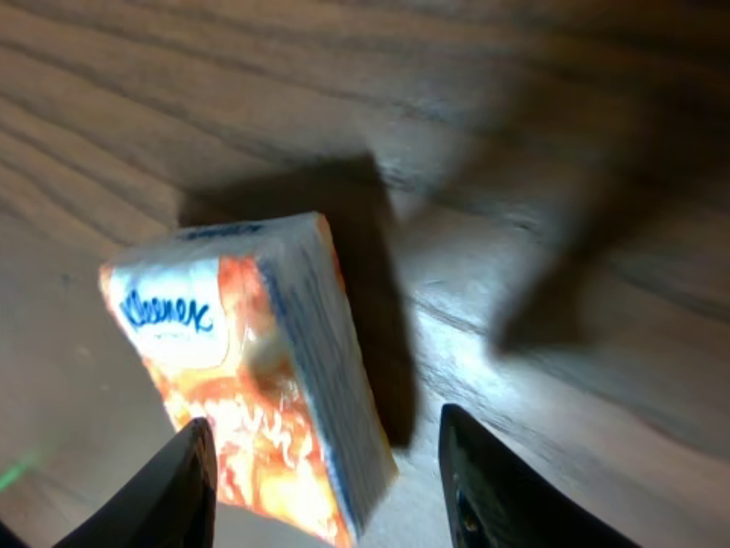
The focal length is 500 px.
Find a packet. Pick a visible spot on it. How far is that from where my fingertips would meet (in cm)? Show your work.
Where the fingertips would meet: pixel (312, 453), depth ~ 9.5 cm
Packet: pixel (228, 302), depth ~ 9.1 cm
Ahead = object depth - fingertip depth = 9.1 - 9.5 = -0.4 cm
Right of the fingertips ~ -1.5 cm
Down from the fingertips ~ -2.9 cm
Distance = sqrt(ahead**2 + right**2 + down**2) = sqrt((-0.4)**2 + (-1.5)**2 + (-2.9)**2) = 3.3 cm
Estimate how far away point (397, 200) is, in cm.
9.7
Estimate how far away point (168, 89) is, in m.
0.115
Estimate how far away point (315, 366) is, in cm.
9.7
